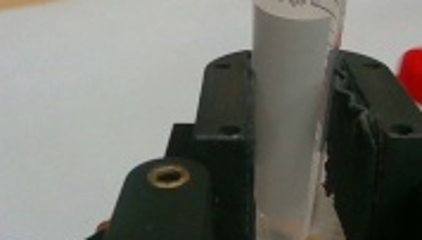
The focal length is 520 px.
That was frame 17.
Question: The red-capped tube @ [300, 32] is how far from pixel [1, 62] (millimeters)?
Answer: 335 mm

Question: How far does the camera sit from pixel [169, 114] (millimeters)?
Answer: 333 mm

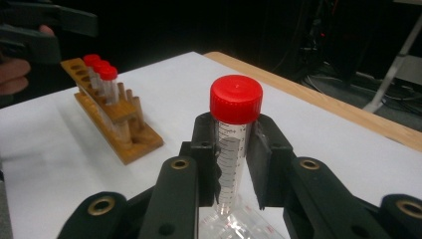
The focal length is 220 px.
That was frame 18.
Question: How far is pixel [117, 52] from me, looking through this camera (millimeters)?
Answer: 1129 mm

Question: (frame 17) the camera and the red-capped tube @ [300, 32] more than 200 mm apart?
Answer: no

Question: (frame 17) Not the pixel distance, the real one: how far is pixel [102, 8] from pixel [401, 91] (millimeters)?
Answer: 382 mm

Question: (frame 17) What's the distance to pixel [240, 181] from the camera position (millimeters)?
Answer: 79 mm

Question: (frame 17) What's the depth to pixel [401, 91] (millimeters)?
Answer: 86 mm

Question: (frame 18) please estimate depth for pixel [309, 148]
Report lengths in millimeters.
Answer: 348 mm

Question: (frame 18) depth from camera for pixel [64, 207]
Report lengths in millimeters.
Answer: 265 mm

